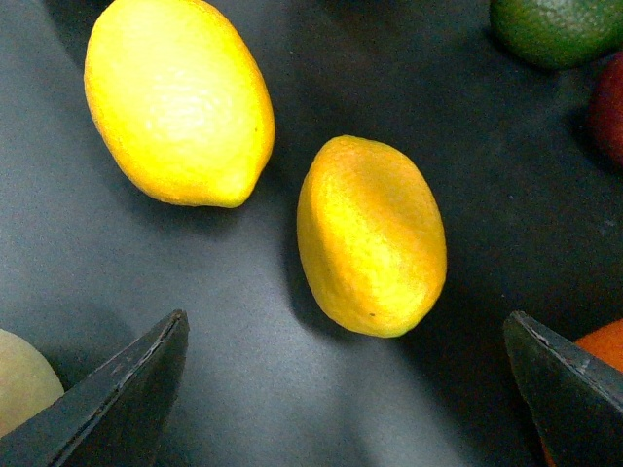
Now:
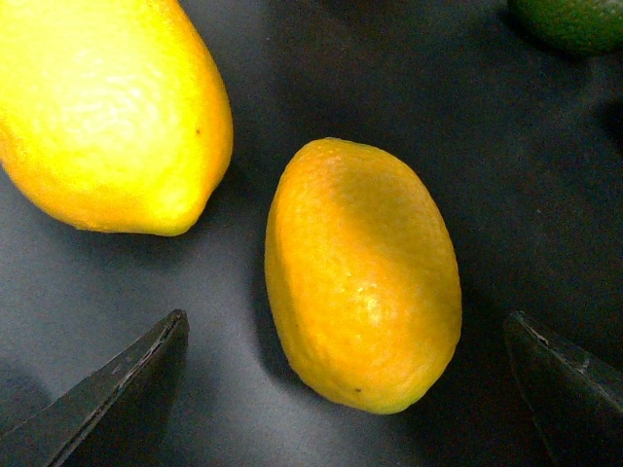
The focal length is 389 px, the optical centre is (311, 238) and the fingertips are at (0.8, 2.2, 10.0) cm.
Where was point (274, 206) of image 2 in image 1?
[307, 186]
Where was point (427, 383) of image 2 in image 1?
[422, 312]
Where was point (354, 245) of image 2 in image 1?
[371, 212]
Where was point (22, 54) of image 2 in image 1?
[139, 74]
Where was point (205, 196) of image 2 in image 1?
[257, 177]
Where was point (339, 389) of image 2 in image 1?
[358, 315]
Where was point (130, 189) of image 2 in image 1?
[209, 171]
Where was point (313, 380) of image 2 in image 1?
[338, 311]
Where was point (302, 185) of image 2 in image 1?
[331, 169]
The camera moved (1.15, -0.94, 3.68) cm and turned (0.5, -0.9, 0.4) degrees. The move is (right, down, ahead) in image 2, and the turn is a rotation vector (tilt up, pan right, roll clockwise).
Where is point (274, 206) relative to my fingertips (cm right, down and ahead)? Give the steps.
Same point in image 1: (307, 186)
Lens distortion: small
Without the rotation = (307, 186) rotated by (-0.5, 0.9, -0.4) degrees = (313, 189)
Parallax in x = 313 - 274 = 39 px
Pixels from centre = 313 - 311 = 2 px
Depth = (focal length * move right - pixels from centre * move ahead) / parallax = (389 * 1.15 - 2 * 3.68) / 39 = (447.35 - 7.36) / 39 = 439.99 / 39 = 11.3 cm
Right of the camera = (x - centre x) * depth / focal length = (274 - 311) * 11.3 / 389 = -1.1 cm
Down from the camera = (y - centre y) * depth / focal length = (206 - 238) * 11.3 / 389 = -0.9 cm
From the fingertips = (right, down, depth) - fingertips = (-1.1, -0.9, 11.3) - (0.8, 2.2, 10.0) = (-1.9, -3.1, 1.3) cm
Would the fingertips close on that exact spot? no
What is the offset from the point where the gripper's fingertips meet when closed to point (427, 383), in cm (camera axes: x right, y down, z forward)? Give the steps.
Same point in image 1: (422, 312)
Lens distortion: small
Without the rotation = (422, 312) rotated by (-0.5, 0.9, -0.4) degrees = (429, 315)
Parallax in y = 315 - 383 = -68 px
Pixels from centre = 315 - 238 = 77 px
Depth = (focal length * move down - pixels from centre * move ahead) / parallax = (389 * (-0.94) - 77 * 3.68) / (-68) = (-365.66 - 283.36) / (-68) = -649.02 / (-68) = 9.5 cm
Right of the camera = (x - centre x) * depth / focal length = (427 - 311) * 9.5 / 389 = 2.8 cm
Down from the camera = (y - centre y) * depth / focal length = (383 - 238) * 9.5 / 389 = 3.5 cm
From the fingertips = (right, down, depth) - fingertips = (2.8, 3.5, 9.5) - (0.8, 2.2, 10.0) = (2.0, 1.3, -0.5) cm
Would the fingertips close on that exact spot? maybe
